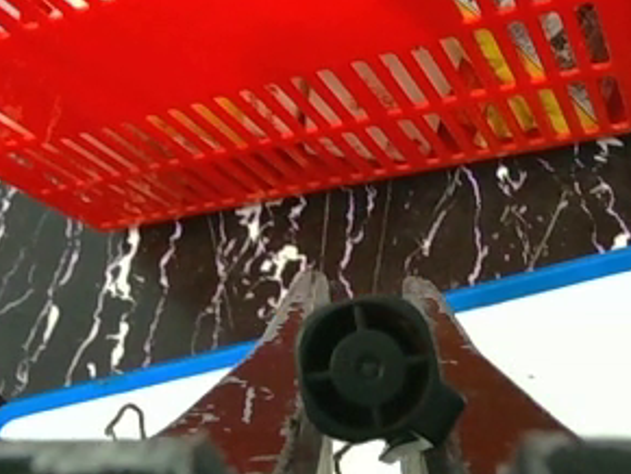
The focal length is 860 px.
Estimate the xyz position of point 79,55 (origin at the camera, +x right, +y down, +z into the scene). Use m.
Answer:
(-0.109, -0.085, 0.402)

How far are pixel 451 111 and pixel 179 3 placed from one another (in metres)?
0.137

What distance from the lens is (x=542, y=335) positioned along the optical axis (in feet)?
0.722

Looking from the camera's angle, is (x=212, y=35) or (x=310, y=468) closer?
(x=310, y=468)

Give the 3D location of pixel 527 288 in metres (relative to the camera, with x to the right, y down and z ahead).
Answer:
(0.055, 0.013, 0.219)

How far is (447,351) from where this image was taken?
0.353 feet

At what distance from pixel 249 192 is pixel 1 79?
0.151m

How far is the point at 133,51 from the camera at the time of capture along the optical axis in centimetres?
39.4

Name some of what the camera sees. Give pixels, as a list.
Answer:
- black fan (375, 381)

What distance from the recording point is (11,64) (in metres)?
0.414

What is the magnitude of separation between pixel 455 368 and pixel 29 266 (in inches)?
22.44

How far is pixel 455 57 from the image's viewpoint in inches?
15.50

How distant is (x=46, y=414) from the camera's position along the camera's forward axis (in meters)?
0.284

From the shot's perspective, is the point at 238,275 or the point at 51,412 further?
the point at 238,275

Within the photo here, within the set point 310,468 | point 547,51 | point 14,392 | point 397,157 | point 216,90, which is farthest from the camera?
point 14,392

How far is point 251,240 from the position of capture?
52.1 centimetres

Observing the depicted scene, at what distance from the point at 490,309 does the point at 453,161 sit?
0.236m

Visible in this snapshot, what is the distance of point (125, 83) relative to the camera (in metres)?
0.419
